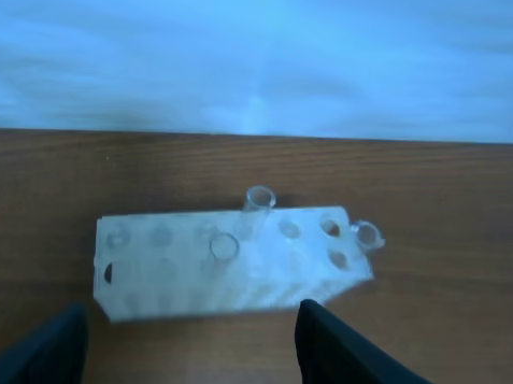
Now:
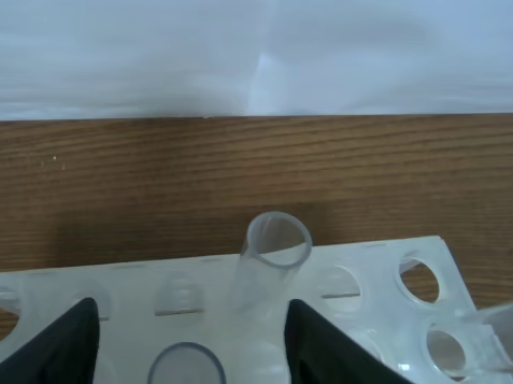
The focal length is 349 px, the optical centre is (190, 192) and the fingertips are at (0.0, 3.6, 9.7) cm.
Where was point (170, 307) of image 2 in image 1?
[203, 238]
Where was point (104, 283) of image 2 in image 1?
[170, 224]
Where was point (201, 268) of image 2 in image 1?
[219, 219]
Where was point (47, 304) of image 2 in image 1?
[140, 234]
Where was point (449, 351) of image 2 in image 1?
[339, 258]
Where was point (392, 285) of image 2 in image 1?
[315, 229]
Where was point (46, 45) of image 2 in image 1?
[111, 84]
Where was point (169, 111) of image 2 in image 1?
[186, 128]
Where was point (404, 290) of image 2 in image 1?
[322, 231]
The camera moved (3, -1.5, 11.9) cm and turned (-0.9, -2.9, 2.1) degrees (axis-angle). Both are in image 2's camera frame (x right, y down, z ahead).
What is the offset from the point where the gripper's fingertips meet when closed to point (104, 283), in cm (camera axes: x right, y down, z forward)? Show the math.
Same point in image 1: (170, 224)
Lens distortion: small
Corrected for the turn = (170, 224) rotated by (0.9, 2.9, -2.1) degrees = (189, 219)
Parallax in x = 189 − 104 = 85 px
Pixels from centre = 189 − 190 = -1 px
Depth = (focal length × move right − pixels from centre × move ahead) / parallax = (349 × 3 − (-1) × 11.9) / 85 = (1047 − (-11.9)) / 85 = 1058.9 / 85 = 12.5 cm
Right of the camera = (x − centre x) × depth / focal length = (104 − 190) × 12.5 / 349 = -3.1 cm
Down from the camera = (y − centre y) × depth / focal length = (283 − 192) × 12.5 / 349 = 3.3 cm
Offset = (right, down, depth) − fingertips = (-3.1, 3.3, 12.5) − (0.0, 3.6, 9.7) = (-3.1, -0.3, 2.8) cm
Between the fingers? no
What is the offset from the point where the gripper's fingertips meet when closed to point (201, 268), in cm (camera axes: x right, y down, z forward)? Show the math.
Same point in image 1: (219, 219)
Lens distortion: small
Corrected for the turn = (219, 219) rotated by (0.9, 2.9, -2.1) degrees = (238, 212)
Parallax in y = 212 − 268 = -56 px
Pixels from centre = 212 − 192 = 20 px
Depth = (focal length × move down − pixels from centre × move ahead) / parallax = (349 × (-1.5) − 20 × 11.9) / (-56) = (-523.5 − 238) / (-56) = -761.5 / (-56) = 13.6 cm
Right of the camera = (x − centre x) × depth / focal length = (201 − 190) × 13.6 / 349 = 0.4 cm
Down from the camera = (y − centre y) × depth / focal length = (268 − 192) × 13.6 / 349 = 3.0 cm
Offset = (right, down, depth) − fingertips = (0.4, 3.0, 13.6) − (0.0, 3.6, 9.7) = (0.4, -0.6, 3.9) cm
Between the fingers? no
